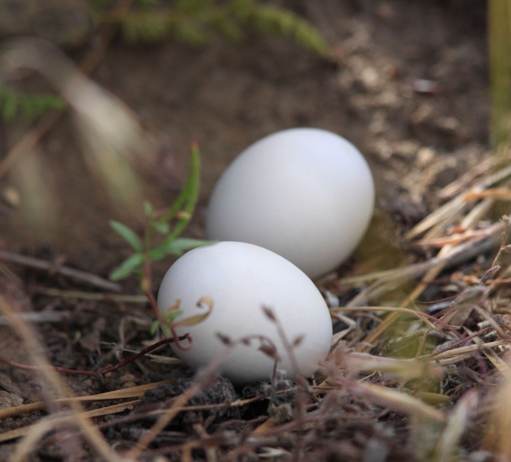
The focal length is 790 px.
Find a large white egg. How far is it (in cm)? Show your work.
Location: (245, 312)
Edge pixels: (166, 274), (329, 346)
Span in pixels = sqrt((329 - 166)^2 + (346 - 274)^2) = 178 px
Physical span ≈ 4.1 cm
Depth = focal length * physical span / span in pixels = 790 * 4.1 / 178 = 18.2 cm
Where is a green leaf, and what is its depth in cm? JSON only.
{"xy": [127, 267], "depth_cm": 16.2}
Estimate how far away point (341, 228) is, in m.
0.22
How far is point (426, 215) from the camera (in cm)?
25.6
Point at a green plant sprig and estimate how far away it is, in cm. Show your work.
Location: (167, 244)
Edge pixels: (152, 331), (193, 142)
Span in pixels = sqrt((193 - 152)^2 + (331 - 142)^2) = 193 px
Physical span ≈ 4.1 cm
Depth = focal length * physical span / span in pixels = 790 * 4.1 / 193 = 16.8 cm
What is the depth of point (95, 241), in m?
0.26
